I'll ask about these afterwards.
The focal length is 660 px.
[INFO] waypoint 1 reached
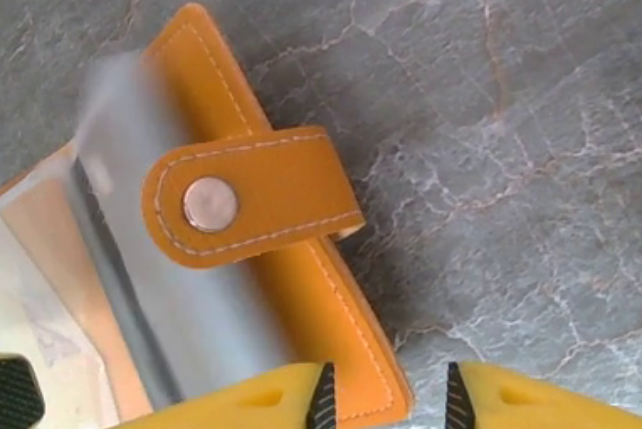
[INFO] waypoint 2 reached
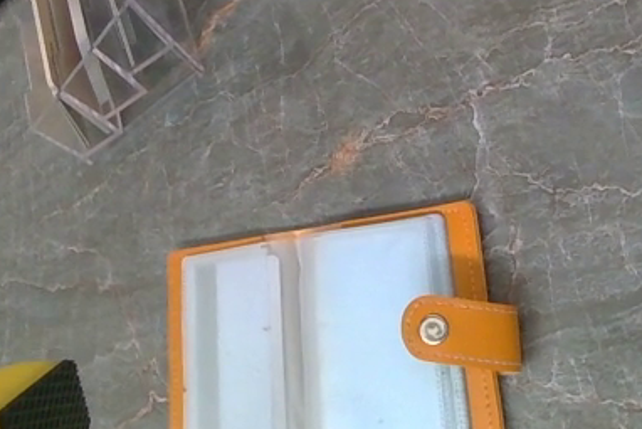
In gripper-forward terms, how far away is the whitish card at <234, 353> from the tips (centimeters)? 14.5 cm
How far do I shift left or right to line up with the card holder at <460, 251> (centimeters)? Right by 2.6 cm
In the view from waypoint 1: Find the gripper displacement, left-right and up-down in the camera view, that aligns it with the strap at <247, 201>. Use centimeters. Left by 2.9 cm, up by 0.4 cm
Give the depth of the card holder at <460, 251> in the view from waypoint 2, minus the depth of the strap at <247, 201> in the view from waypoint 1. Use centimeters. 10.9 cm
